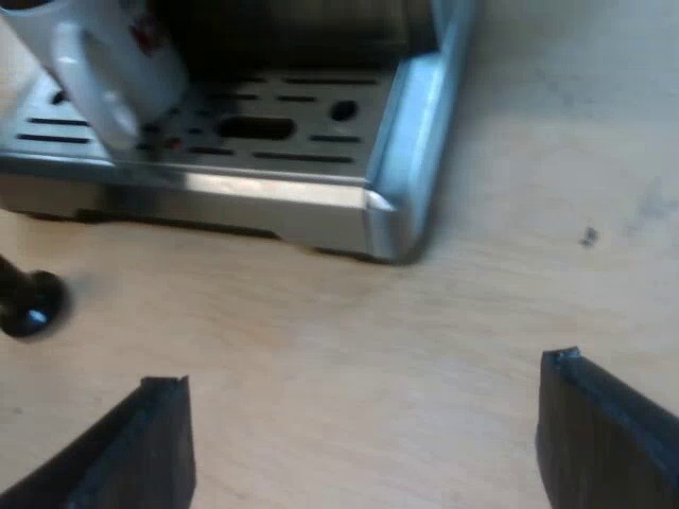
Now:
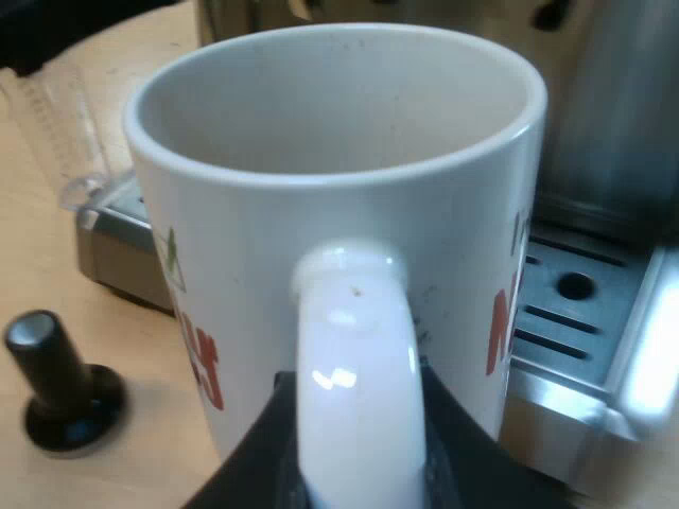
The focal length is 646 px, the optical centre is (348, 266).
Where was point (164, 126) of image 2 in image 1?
out of view
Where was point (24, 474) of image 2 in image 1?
[9, 357]
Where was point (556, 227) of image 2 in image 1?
[332, 67]
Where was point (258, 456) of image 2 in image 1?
on the gripper
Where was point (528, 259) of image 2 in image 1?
[313, 99]
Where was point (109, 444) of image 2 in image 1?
[61, 321]
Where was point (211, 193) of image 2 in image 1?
out of view
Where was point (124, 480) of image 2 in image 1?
[78, 340]
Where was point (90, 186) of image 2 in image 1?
out of view
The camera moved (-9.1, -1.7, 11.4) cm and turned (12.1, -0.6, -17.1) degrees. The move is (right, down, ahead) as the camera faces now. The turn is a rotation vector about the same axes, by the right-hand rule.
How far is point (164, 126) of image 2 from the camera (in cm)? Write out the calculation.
Match in image 1: out of view, so can't triangulate
Depth ≈ 14.5 cm
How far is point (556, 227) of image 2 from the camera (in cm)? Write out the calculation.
Match in image 1: (332, 67)
Lens distortion: small
With the camera's turn undone = (332, 67) rotated by (-12.1, 0.6, 17.1) degrees = (376, 212)
Disparity in x = 376 - 556 = -180 px
Pixels from centre = 376 - 348 = 28 px
Depth = (focal length × move right - pixels from centre × move ahead) / disparity = (646 × (-9.1) - 28 × 11.4) / (-180) = (-5878.6 - 319.2) / (-180) = -6197.8 / (-180) = 34.4 cm
